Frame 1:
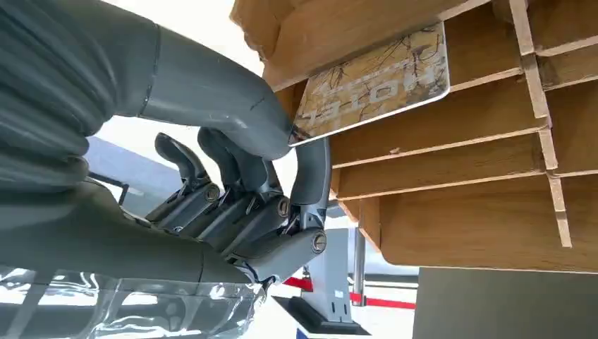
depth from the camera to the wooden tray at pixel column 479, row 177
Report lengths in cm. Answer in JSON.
{"result_cm": 13.4}

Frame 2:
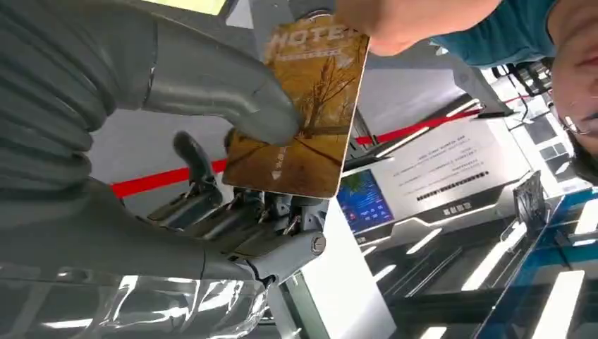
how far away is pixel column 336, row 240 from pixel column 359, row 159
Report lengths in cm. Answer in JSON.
{"result_cm": 240.5}

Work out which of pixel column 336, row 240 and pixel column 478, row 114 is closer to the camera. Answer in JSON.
{"result": "pixel column 478, row 114"}

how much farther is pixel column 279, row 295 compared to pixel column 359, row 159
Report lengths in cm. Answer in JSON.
{"result_cm": 232.2}

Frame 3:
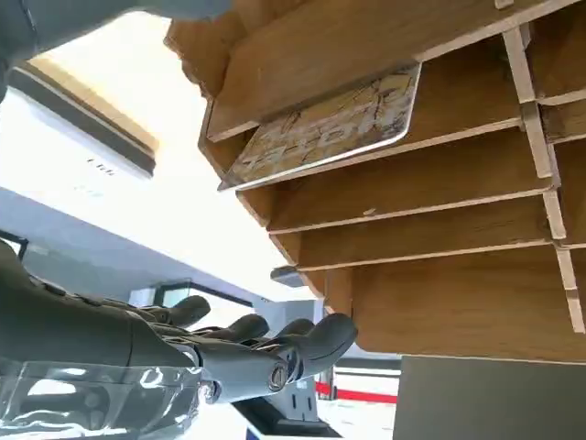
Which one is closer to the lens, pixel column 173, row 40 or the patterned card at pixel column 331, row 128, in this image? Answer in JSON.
{"result": "patterned card at pixel column 331, row 128"}

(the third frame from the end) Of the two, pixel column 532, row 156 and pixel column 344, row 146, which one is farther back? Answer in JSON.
{"result": "pixel column 344, row 146"}

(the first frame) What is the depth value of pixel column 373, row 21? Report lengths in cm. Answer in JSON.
{"result_cm": 11.3}

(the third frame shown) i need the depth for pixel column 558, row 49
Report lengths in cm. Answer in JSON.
{"result_cm": 11.1}

